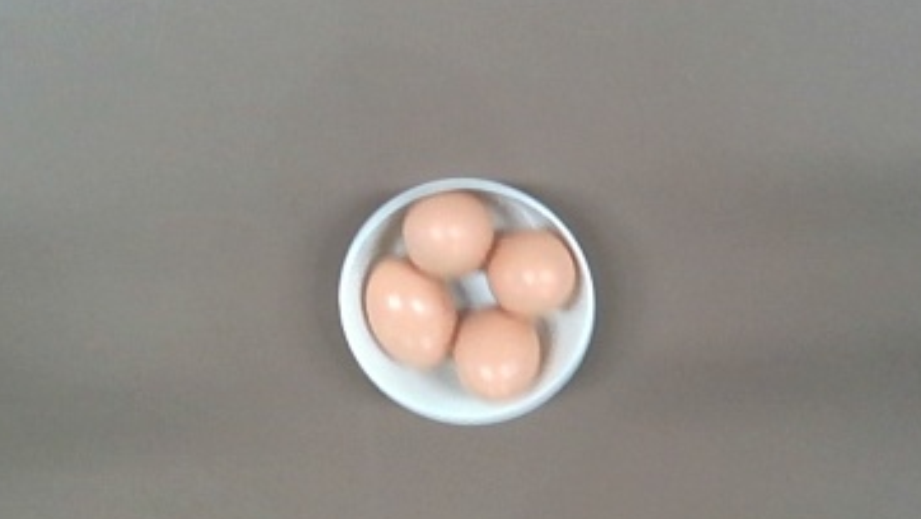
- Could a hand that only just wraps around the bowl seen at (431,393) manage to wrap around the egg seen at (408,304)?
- Yes
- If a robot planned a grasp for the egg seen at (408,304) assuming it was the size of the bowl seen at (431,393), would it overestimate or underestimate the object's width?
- Overestimate
